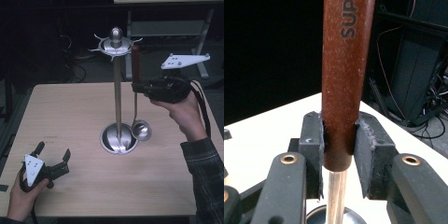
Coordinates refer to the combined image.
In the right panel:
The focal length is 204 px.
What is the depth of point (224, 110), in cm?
108.7
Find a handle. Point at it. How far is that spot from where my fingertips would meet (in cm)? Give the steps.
Where the fingertips would meet: pixel (334, 123), depth ≈ 11.2 cm
Handle: pixel (346, 69), depth ≈ 7.9 cm
Forward = object depth - fingertip depth = 7.9 - 11.2 = -3.3 cm
Right of the fingertips ≈ 0.2 cm
Down from the fingertips ≈ -2.3 cm
Straight-line distance = √(forward² + right² + down²) = √((-3.3)² + 0.2² + (-2.3)²) = 4.0 cm
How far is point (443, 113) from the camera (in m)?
1.581
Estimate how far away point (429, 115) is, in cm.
141.8
